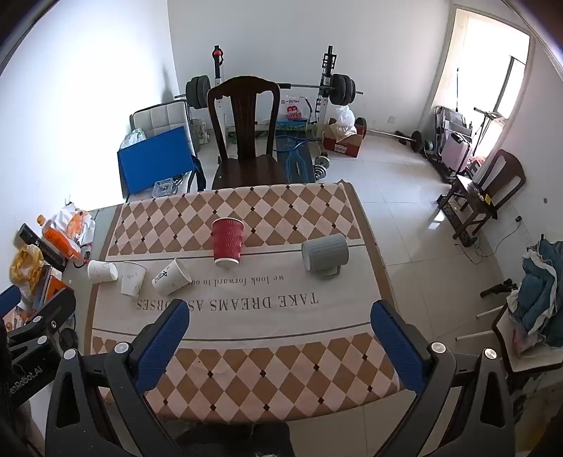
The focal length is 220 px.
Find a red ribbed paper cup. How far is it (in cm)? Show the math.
Location: (227, 229)
Opposite edges: (228, 217), (228, 267)
Size in the image = 267 − 217 = 50 px
Real size ≈ 12.8 cm
Distance = focal length × real size / size in the image = 220 × 12.8 / 50 = 56.3 cm
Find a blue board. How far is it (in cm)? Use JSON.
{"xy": [163, 156], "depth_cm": 110.7}
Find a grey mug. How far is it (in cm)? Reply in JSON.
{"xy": [325, 254], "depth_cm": 51.7}
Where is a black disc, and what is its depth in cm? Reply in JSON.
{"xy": [337, 79], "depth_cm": 154.2}
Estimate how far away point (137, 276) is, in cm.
48.7
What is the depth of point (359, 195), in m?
1.767
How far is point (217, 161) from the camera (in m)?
2.041
